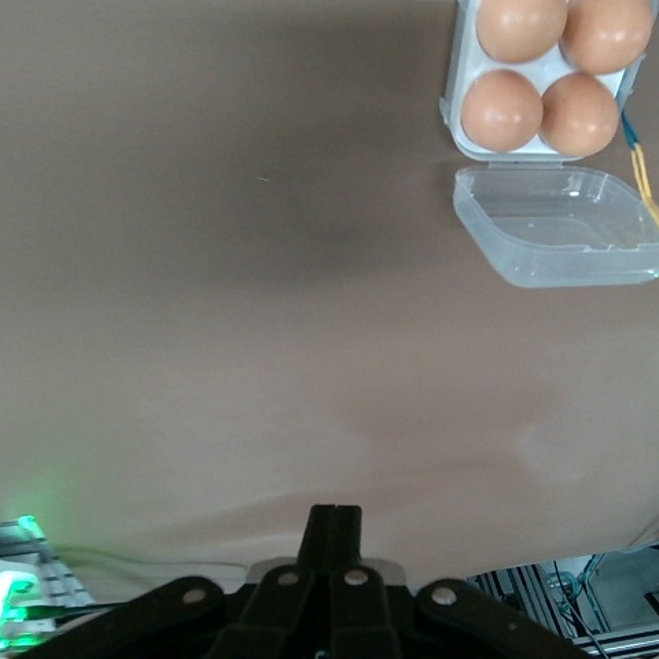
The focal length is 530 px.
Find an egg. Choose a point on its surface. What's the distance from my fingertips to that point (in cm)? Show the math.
Where the fingertips would meet: at (334, 536), depth ≈ 16.4 cm
Egg: at (606, 35), depth ≈ 27.9 cm
Ahead = object depth - fingertip depth = 27.9 - 16.4 = 11.5 cm
Right of the fingertips ≈ 13.6 cm
Down from the fingertips ≈ -22.1 cm
Straight-line distance = sqrt(ahead^2 + right^2 + down^2) = sqrt(11.5^2 + 13.6^2 + (-22.1)^2) = 28.4 cm
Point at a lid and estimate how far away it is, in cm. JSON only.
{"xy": [563, 206], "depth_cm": 34.2}
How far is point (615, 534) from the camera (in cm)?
77.4
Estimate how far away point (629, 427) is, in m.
0.598
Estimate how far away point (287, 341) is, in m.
0.429
